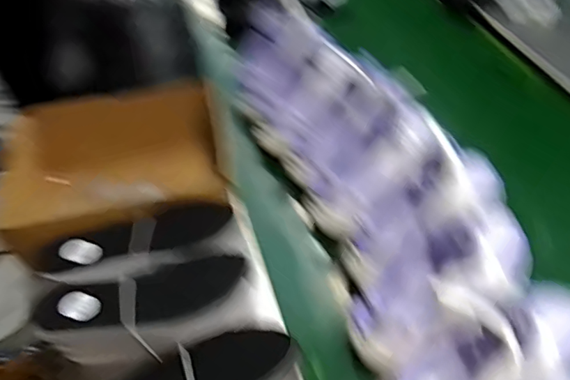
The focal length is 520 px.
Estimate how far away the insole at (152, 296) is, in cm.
53.2
